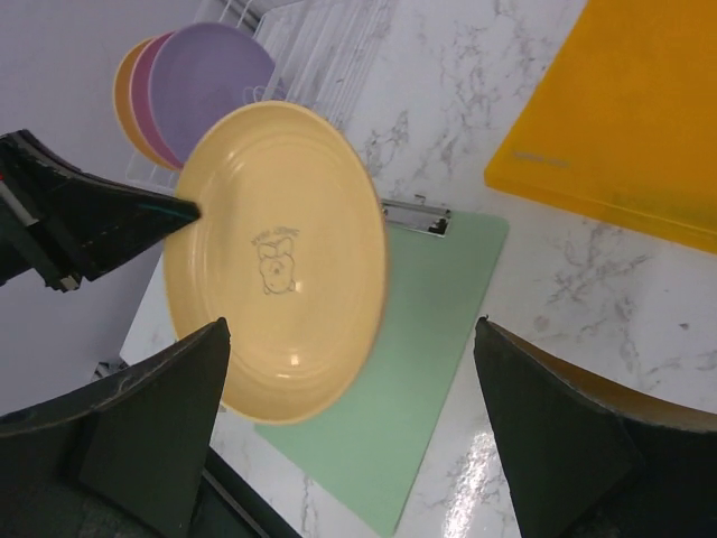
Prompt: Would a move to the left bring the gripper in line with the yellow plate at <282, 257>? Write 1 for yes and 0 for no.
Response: 1

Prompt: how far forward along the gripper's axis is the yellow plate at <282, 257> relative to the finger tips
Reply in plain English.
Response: Ignoring sideways offset, the yellow plate at <282, 257> is ahead of the fingertips along the gripper's pointing direction by 11.4cm.

